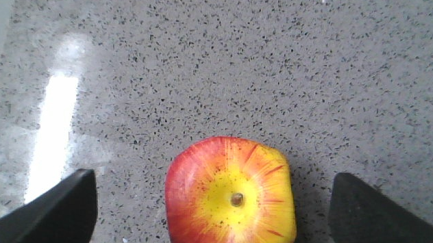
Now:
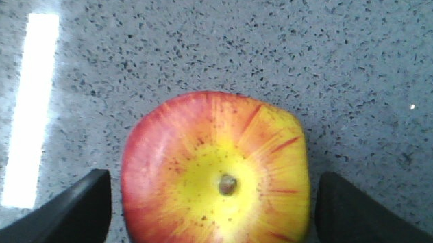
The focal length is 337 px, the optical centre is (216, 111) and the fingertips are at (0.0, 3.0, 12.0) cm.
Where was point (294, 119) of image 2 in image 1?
[281, 154]
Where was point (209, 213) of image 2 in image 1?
[225, 219]
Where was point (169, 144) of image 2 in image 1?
[197, 171]
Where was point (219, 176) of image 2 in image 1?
[231, 194]
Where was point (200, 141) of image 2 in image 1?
[217, 169]
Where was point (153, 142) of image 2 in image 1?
[187, 170]
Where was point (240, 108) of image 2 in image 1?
[243, 146]
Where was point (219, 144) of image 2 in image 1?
[230, 171]
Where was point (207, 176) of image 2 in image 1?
[223, 194]
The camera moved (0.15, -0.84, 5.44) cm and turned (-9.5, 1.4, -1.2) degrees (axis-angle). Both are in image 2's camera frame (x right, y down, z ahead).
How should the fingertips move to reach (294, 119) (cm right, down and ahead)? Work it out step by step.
In image 1: (281, 154)
Lens distortion: small
Without the rotation = (281, 154) rotated by (9.5, -1.4, 1.2) degrees = (272, 99)
Parallax in x = 272 - 294 = -22 px
Pixels from centre = 272 - 216 = 56 px
Depth = (focal length * move right - pixels from centre * move ahead) / parallax = (337 * 0.15 - 56 * 5.44) / (-22) = (50.55 - 304.64) / (-22) = -254.09 / (-22) = 11.5 cm
Right of the camera = (x - centre x) * depth / focal length = (294 - 216) * 11.5 / 337 = 2.7 cm
Down from the camera = (y - centre y) * depth / focal length = (119 - 111) * 11.5 / 337 = 0.3 cm
Offset = (right, down, depth) - fingertips = (2.7, 0.3, 11.5) - (0.0, 3.0, 12.0) = (2.7, -2.7, -0.5) cm
Between the fingers? no
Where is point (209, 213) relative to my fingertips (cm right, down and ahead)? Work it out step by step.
In image 1: (225, 219)
Lens distortion: small
Without the rotation = (225, 219) rotated by (9.5, -1.4, 1.2) degrees = (215, 160)
Parallax in y = 160 - 213 = -53 px
Pixels from centre = 160 - 111 = 49 px
Depth = (focal length * move down - pixels from centre * move ahead) / parallax = (337 * (-0.84) - 49 * 5.44) / (-53) = (-283.08 - 266.56) / (-53) = -549.64 / (-53) = 10.4 cm
Right of the camera = (x - centre x) * depth / focal length = (209 - 216) * 10.4 / 337 = -0.2 cm
Down from the camera = (y - centre y) * depth / focal length = (213 - 111) * 10.4 / 337 = 3.1 cm
Offset = (right, down, depth) - fingertips = (-0.2, 3.1, 10.4) - (0.0, 3.0, 12.0) = (-0.2, 0.1, -1.6) cm
Between the fingers? yes
